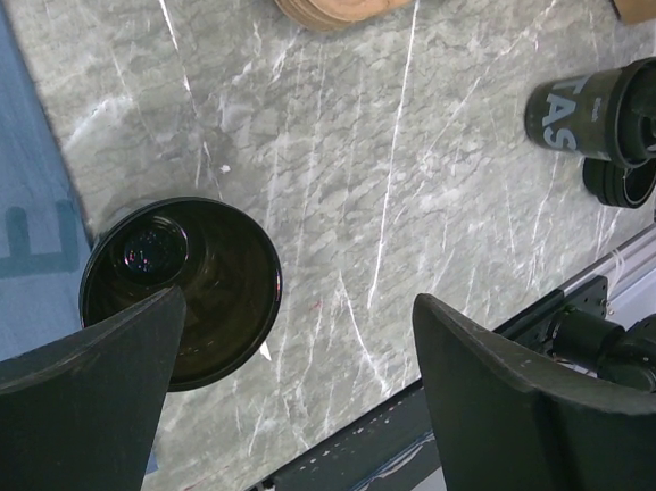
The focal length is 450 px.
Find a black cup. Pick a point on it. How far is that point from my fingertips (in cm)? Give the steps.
Where the fingertips would meet: pixel (296, 301), depth ≈ 14.9 cm
Black cup: pixel (582, 115), depth ≈ 37.4 cm
Forward = object depth − fingertip depth = 37.4 − 14.9 = 22.5 cm
Right of the fingertips ≈ 23.3 cm
Down from the fingertips ≈ -13.1 cm
Straight-line distance = √(forward² + right² + down²) = √(22.5² + 23.3² + (-13.1)²) = 34.9 cm
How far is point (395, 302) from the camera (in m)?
0.40
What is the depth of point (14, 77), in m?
0.22
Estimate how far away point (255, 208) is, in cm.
31.2
